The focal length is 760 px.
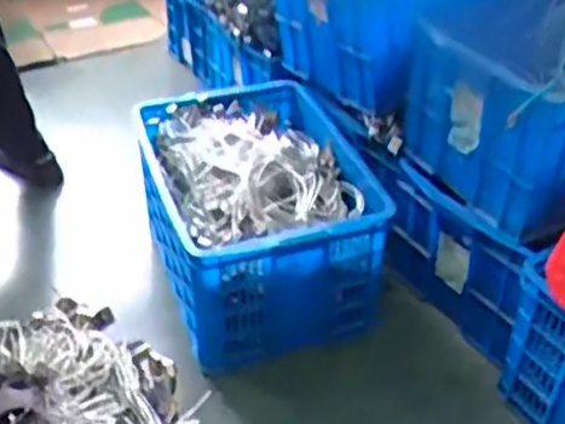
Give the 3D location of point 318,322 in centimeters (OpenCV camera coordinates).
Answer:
(7.1, 21.5, 148.1)

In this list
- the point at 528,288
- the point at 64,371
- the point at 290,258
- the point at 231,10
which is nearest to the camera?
the point at 64,371

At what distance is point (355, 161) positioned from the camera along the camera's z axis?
4.942 feet

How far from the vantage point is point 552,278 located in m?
1.12

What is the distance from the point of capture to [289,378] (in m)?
1.49

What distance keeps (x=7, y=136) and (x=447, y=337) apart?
1.18m

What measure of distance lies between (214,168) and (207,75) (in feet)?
2.45

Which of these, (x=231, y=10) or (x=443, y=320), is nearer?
(x=443, y=320)

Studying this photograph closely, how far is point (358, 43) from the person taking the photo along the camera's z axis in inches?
65.88

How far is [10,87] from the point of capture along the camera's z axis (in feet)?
6.30

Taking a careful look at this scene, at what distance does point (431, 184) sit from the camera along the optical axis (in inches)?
55.97

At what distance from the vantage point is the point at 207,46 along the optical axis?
221.0cm

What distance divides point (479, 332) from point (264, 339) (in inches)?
16.04

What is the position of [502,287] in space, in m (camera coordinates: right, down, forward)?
(0.381, 0.131, 1.309)

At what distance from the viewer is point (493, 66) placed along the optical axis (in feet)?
5.01

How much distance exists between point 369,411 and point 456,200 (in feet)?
1.44

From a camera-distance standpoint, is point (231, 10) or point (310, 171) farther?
point (231, 10)

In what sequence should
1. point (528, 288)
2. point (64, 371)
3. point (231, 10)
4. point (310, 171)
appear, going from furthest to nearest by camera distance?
point (231, 10) → point (310, 171) → point (528, 288) → point (64, 371)

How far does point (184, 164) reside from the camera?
1.60 meters

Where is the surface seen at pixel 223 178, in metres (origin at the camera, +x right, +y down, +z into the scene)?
(-0.119, -0.067, 1.531)

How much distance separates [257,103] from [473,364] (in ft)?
2.35

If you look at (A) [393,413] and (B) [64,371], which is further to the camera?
(A) [393,413]

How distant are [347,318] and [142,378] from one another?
0.54m
